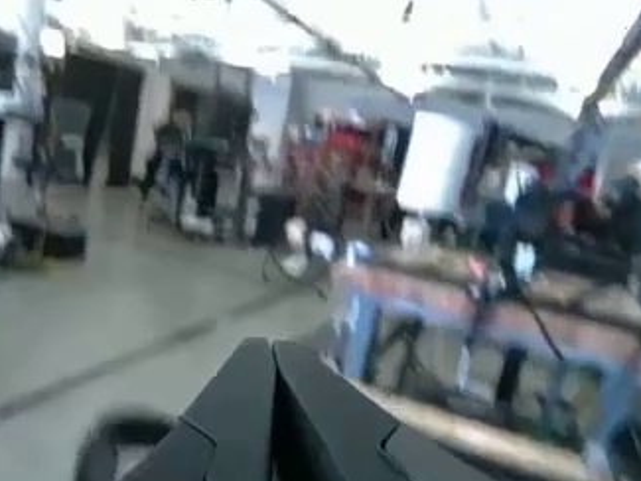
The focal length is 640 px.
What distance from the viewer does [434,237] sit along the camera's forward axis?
6.970ft

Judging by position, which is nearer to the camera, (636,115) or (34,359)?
(34,359)

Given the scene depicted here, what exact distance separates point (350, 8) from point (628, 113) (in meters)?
2.045

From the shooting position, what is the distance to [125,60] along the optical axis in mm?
4969

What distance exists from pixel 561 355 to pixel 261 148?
153.60 inches

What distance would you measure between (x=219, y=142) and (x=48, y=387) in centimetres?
314.3

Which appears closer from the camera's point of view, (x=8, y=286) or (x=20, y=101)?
(x=8, y=286)

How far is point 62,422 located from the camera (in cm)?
209.0

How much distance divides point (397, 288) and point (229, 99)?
3842mm

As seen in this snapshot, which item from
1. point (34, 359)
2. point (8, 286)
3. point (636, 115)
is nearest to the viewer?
point (34, 359)

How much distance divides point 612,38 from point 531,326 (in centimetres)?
396.8

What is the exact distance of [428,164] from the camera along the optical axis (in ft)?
5.719

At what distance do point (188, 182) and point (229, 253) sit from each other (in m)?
0.682

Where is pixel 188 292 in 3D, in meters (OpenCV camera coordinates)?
(-0.861, 0.338, 4.054)

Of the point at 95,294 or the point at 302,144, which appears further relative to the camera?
the point at 302,144

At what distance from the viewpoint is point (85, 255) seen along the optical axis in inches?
168.77

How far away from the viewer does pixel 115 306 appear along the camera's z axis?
3.463 metres

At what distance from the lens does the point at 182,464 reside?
6.2 cm

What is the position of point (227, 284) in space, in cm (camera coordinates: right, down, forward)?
(-66.7, 31.5, 448.0)

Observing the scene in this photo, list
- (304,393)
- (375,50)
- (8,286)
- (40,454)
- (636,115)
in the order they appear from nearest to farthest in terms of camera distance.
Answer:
(304,393)
(40,454)
(8,286)
(636,115)
(375,50)

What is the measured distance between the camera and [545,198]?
1600mm

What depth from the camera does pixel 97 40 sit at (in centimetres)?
473.8

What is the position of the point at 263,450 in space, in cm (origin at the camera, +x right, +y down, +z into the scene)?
(-0.6, 2.2, 6.7)
